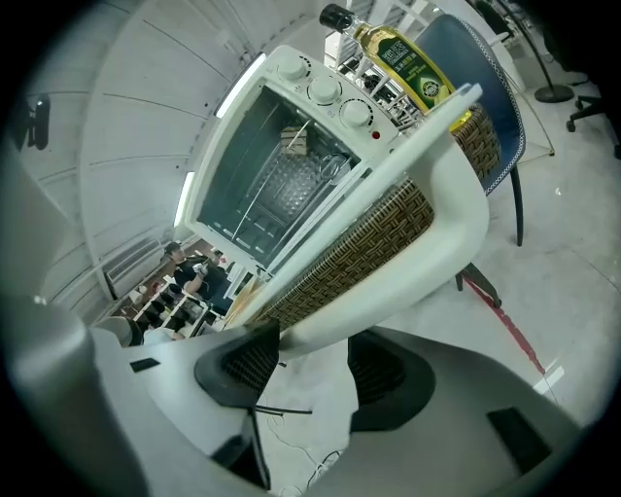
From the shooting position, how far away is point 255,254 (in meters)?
0.362

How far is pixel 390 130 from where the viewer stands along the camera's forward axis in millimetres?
175

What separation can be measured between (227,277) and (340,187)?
64.92 inches

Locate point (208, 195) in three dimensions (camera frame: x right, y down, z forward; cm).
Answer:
(-22.5, -11.8, 27.6)

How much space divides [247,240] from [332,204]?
250mm

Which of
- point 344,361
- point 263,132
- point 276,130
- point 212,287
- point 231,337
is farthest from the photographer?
point 212,287

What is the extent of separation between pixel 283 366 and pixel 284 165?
61.92 inches

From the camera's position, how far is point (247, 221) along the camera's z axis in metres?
0.427

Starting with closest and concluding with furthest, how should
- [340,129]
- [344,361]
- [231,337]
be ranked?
[231,337] → [340,129] → [344,361]

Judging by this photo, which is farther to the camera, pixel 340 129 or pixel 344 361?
pixel 344 361

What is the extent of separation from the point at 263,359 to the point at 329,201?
0.790 feet

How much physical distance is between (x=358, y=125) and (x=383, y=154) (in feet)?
0.195

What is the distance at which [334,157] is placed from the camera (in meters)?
0.280

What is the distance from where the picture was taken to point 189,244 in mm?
3295

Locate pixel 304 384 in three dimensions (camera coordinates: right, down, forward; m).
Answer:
(-0.045, 0.978, 0.827)

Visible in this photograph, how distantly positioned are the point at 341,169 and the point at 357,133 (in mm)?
98

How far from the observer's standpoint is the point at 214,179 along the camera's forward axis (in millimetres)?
258

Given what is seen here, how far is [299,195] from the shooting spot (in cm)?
48.6

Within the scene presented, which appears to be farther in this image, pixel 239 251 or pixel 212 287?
pixel 212 287

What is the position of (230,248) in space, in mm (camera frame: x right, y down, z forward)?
(-193, 0, 329)

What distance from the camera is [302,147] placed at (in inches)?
12.69

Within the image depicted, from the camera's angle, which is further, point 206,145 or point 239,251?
point 206,145

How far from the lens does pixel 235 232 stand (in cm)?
36.1
